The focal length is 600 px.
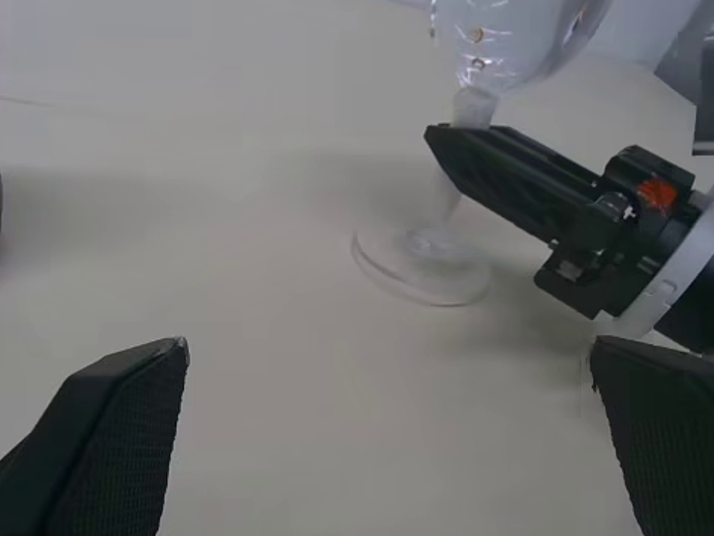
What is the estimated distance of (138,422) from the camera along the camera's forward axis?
7.7 centimetres

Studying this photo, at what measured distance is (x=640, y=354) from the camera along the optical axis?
0.089 m

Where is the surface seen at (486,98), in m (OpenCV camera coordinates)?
(0.054, -0.071, 0.254)

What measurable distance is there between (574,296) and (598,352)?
0.523 ft

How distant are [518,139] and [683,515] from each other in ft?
0.688

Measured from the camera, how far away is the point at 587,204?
236 mm

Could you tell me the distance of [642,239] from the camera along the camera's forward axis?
0.755 feet

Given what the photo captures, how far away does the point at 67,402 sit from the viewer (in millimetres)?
69

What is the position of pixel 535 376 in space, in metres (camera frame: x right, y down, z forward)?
(0.083, 0.051, 0.279)

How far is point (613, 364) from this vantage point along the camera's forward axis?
0.314ft

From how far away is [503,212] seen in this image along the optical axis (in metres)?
0.263

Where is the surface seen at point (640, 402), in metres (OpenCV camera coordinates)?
(0.042, 0.020, 0.087)

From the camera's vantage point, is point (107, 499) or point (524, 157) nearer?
point (107, 499)

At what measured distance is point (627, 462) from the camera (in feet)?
0.301

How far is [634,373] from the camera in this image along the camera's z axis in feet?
0.291

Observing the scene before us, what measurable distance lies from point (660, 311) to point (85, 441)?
22.7 cm

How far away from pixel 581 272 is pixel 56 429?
8.65 inches

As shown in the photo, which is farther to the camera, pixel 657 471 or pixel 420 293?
pixel 420 293

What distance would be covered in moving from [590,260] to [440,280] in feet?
0.297
